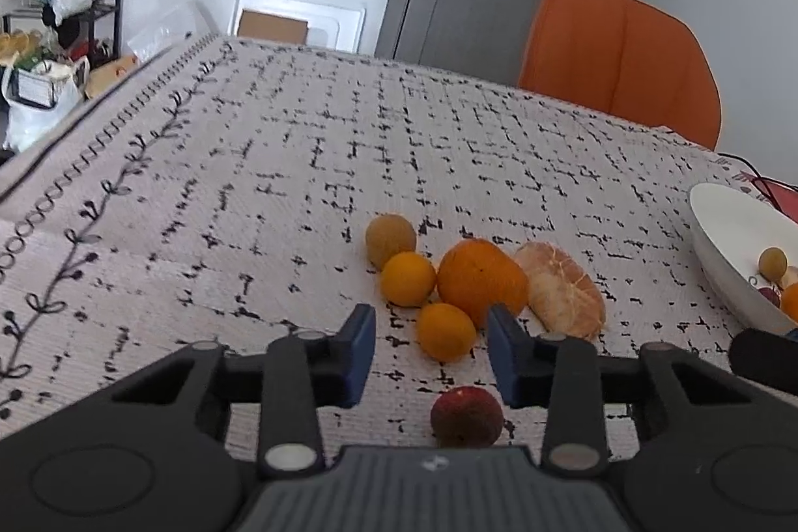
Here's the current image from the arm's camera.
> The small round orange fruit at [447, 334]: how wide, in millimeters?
~25 mm
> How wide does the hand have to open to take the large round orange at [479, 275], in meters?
~0.042 m
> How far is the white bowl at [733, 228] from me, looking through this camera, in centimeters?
~36.5 cm
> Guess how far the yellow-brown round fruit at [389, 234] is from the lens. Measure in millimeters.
~231 mm
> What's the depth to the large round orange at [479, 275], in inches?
~8.1 in
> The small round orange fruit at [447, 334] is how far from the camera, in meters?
~0.191 m
